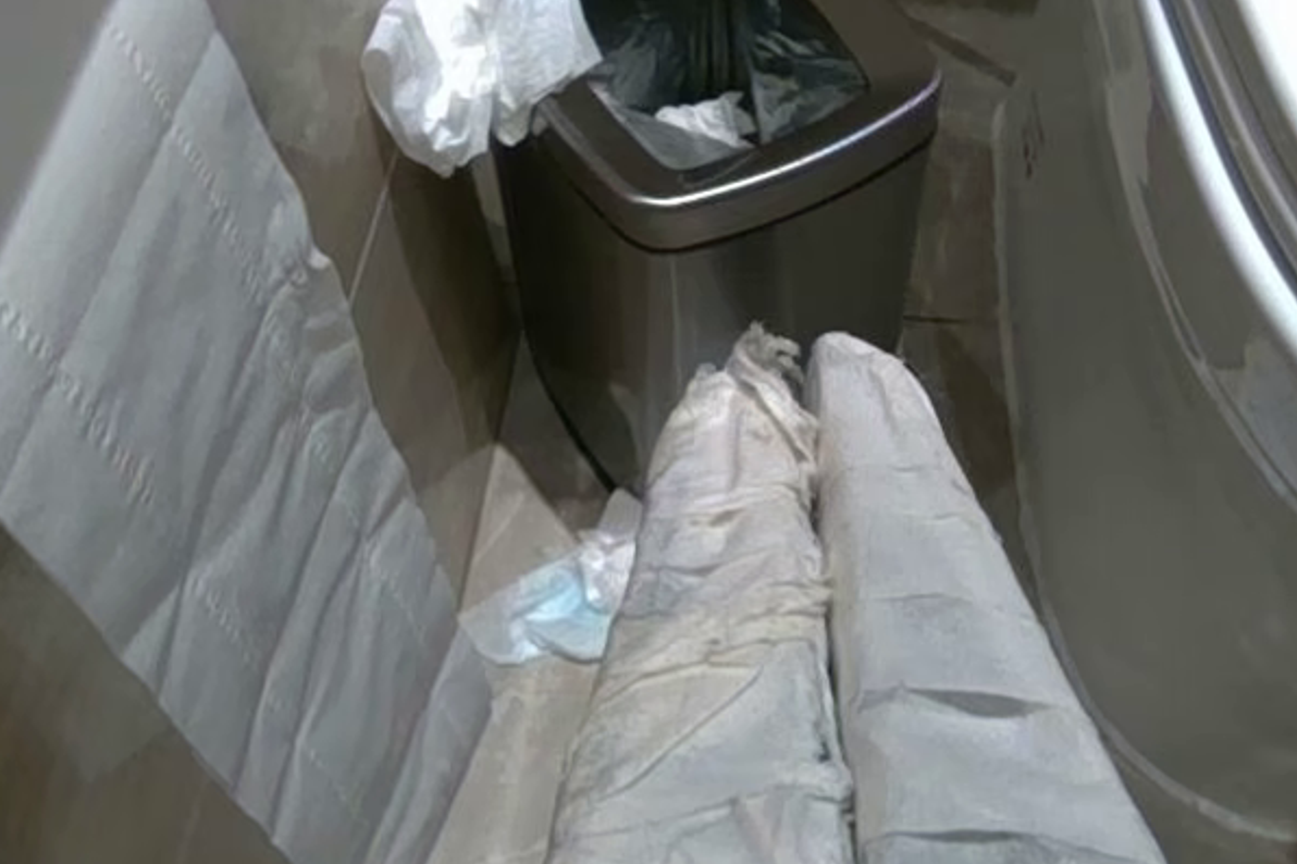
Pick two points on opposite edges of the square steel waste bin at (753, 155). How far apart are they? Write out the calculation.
Actual size ≈ 21.6 cm
Edge pixels: (503, 204), (935, 120)
Size in the image = √((935 − 503)² + (204 − 120)²) = 440 px
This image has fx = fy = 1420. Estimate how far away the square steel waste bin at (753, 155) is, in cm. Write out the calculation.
Distance = focal length × actual size ÷ size in the image = 1420 × 21.6 ÷ 440 = 69.7 cm
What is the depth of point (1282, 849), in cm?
68.6
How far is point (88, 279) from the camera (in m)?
0.206
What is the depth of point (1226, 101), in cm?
43.4
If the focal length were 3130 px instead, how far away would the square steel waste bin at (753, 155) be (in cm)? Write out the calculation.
Distance = focal length × actual size ÷ size in the image = 3130 × 21.6 ÷ 440 = 153.7 cm
